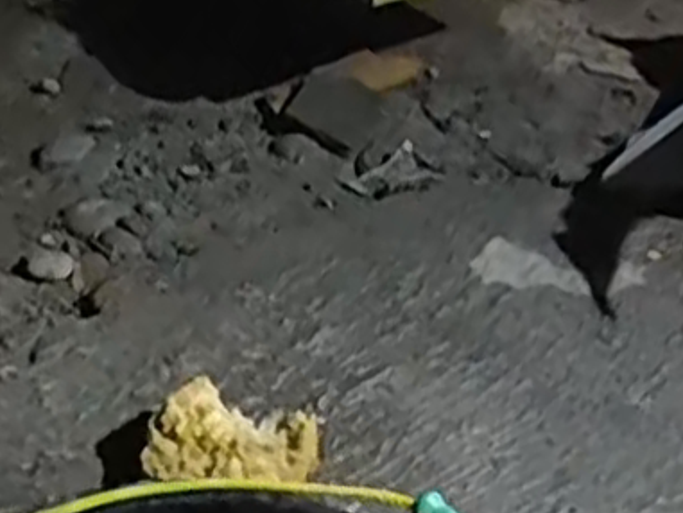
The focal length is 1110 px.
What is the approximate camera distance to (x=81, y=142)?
3.965ft

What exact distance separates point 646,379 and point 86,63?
81.4 centimetres

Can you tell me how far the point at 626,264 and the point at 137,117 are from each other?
1.916 ft

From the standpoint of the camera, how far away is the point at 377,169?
3.968 feet

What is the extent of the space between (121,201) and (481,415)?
0.467 m

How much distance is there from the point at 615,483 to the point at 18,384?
44.3cm

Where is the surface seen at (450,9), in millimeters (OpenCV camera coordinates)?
(149, -336, 1504)

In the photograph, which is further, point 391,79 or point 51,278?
point 391,79

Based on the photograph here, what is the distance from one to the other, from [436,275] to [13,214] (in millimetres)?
434

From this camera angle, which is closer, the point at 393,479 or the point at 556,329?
the point at 393,479

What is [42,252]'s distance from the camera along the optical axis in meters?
1.045

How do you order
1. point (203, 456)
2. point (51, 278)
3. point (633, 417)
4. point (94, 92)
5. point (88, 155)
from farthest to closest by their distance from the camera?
point (94, 92), point (88, 155), point (51, 278), point (633, 417), point (203, 456)

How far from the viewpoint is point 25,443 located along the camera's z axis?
0.795 metres

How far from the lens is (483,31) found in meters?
1.489

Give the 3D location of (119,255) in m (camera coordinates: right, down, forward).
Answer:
(-0.208, -0.001, 1.052)

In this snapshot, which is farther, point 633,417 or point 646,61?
point 646,61

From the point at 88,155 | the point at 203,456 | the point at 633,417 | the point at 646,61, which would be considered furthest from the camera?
the point at 646,61

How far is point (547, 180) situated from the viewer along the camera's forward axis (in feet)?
3.863

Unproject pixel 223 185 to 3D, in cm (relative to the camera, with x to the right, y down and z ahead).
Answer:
(-12.4, -7.4, 117.0)

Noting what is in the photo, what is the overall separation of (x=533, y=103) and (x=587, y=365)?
51.9 cm

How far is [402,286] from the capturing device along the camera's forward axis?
96.2 cm

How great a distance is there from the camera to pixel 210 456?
2.454 ft

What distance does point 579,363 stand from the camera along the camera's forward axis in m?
0.878
